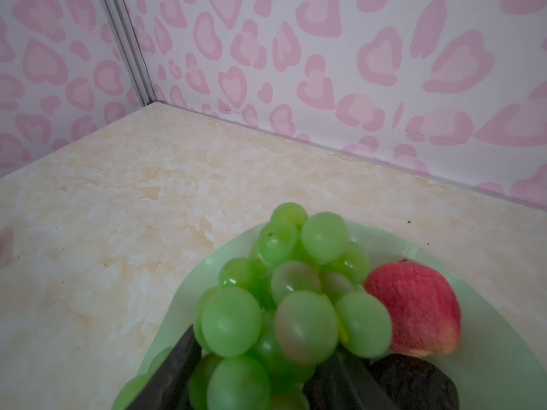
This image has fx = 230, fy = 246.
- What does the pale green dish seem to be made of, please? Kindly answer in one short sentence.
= It seems to be made of plastic.
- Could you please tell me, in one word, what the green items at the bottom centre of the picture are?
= Grapes
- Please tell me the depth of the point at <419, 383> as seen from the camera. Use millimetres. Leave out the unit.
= 138
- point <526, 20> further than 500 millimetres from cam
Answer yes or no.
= no
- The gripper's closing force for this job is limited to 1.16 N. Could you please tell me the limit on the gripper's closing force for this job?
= 1.16 N
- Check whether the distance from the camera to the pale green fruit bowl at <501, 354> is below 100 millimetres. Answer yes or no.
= no
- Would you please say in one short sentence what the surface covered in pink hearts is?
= It is a wall or panel standing behind the tabletop.
